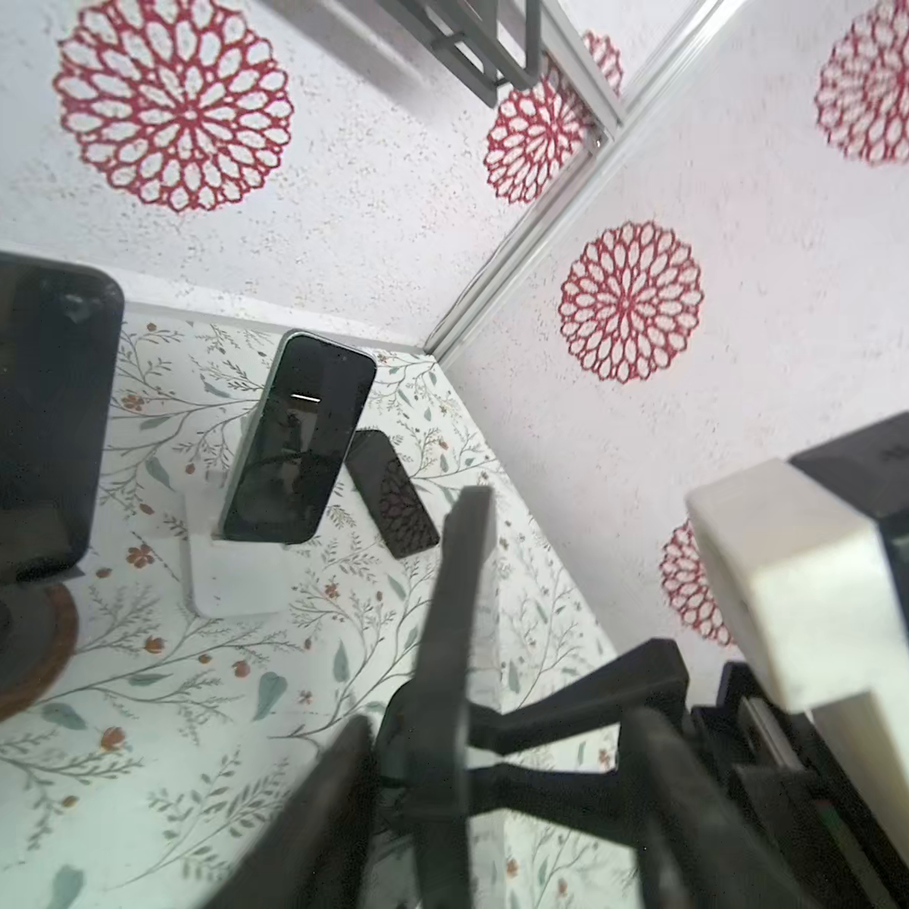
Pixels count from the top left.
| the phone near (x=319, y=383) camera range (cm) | 34.8 |
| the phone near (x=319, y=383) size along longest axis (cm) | 14.5 |
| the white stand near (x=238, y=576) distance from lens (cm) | 38.4 |
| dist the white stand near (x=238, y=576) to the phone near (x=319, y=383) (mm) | 154 |
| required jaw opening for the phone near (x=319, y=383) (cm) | 7.1 |
